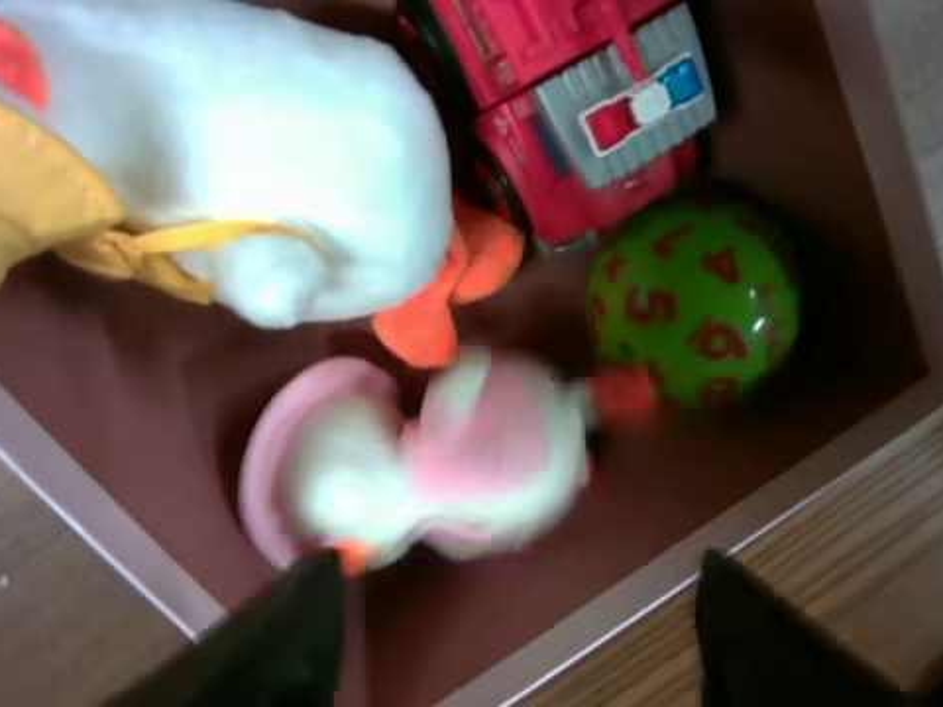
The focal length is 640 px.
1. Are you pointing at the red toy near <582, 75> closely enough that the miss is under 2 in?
nope
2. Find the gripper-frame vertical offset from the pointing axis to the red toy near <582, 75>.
2.6 in up
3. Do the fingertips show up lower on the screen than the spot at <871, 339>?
yep
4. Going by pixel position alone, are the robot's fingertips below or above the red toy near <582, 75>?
below
